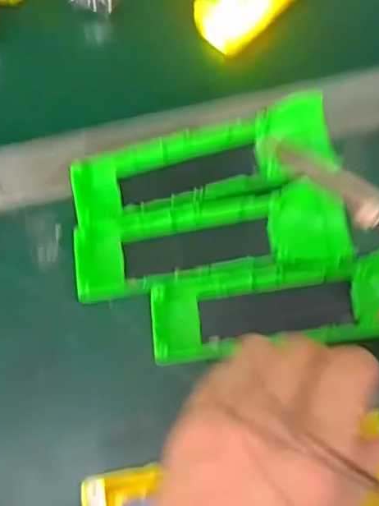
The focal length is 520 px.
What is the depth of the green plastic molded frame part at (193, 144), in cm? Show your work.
Endpoints: (75, 203), (326, 125)
Actual size ≈ 16.3 cm
Size in pixels = √((326 - 75)² + (203 - 125)²) = 263 px
Depth = focal length × actual size / size in pixels = 520 × 16.3 / 263 = 32.2 cm
